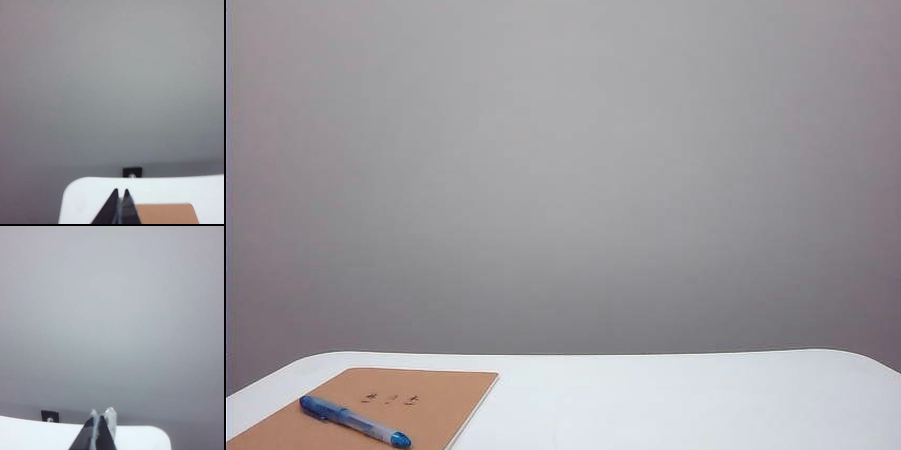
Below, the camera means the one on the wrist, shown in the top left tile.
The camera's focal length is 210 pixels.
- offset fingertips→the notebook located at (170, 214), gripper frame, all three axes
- 66 mm right, then 309 mm down, then 213 mm forward
